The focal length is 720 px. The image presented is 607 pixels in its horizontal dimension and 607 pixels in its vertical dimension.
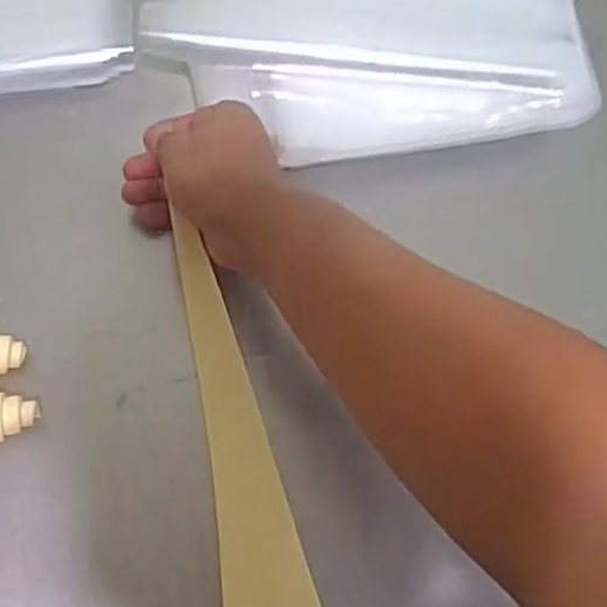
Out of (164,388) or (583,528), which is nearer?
(583,528)

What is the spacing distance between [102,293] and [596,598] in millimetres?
363

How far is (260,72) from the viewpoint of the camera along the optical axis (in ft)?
1.742

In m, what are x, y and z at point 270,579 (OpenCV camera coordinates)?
(-0.019, 0.177, 0.447)

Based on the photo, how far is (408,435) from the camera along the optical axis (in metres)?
0.367

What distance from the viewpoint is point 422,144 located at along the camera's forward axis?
0.519 meters

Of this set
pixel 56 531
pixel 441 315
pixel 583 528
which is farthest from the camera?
pixel 56 531

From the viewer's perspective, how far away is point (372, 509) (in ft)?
1.573

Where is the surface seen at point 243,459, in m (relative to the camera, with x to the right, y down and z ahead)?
(-0.039, 0.103, 0.472)

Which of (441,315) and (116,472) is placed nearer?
(441,315)

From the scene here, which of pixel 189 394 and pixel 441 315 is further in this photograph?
pixel 189 394

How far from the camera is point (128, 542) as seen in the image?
0.445 meters

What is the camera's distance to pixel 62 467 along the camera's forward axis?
1.511ft

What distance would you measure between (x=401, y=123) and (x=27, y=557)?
0.371m

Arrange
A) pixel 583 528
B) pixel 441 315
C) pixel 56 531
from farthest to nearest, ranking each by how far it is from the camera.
pixel 56 531 > pixel 441 315 > pixel 583 528

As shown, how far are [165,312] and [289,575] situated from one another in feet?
0.651

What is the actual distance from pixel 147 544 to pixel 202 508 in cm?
4.4

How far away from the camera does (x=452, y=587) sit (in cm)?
46.7

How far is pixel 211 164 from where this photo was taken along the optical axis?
44.4cm

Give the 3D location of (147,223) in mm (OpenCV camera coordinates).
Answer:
(-110, -53, 520)

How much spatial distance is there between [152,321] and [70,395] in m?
0.077

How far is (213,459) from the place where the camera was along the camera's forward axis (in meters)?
0.471

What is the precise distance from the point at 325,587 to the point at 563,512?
19.8 cm
